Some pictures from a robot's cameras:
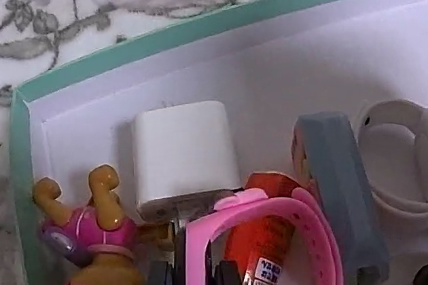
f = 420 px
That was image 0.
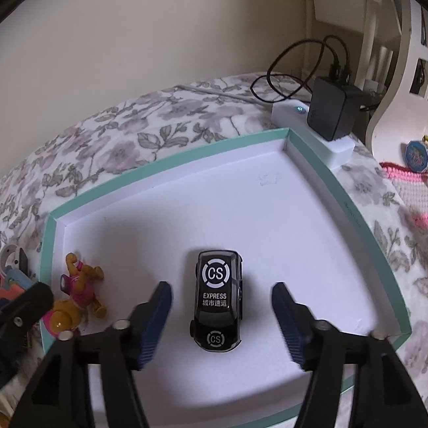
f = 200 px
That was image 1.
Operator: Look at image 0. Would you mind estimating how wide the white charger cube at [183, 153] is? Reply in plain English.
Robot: Somewhere near 4.0 centimeters.
